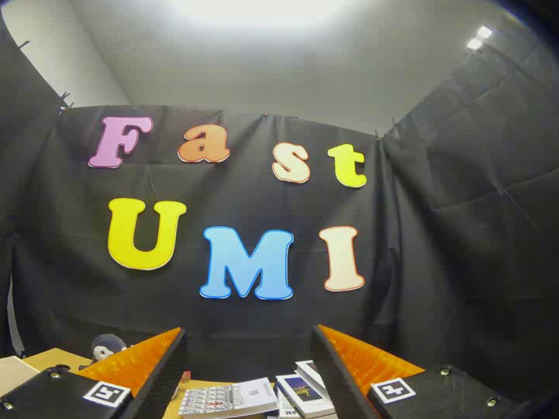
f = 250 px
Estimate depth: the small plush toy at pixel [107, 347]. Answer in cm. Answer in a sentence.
The small plush toy at pixel [107, 347] sits about 43.3 cm away.
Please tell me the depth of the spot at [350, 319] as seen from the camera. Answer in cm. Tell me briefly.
It's about 92.3 cm away.
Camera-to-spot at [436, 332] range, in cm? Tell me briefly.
The camera is 67.8 cm from the spot at [436, 332].
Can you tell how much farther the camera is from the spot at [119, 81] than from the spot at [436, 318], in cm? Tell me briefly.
The spot at [119, 81] is farther by 135.2 cm.
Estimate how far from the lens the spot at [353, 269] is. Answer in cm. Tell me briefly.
100.7 cm, roughly.
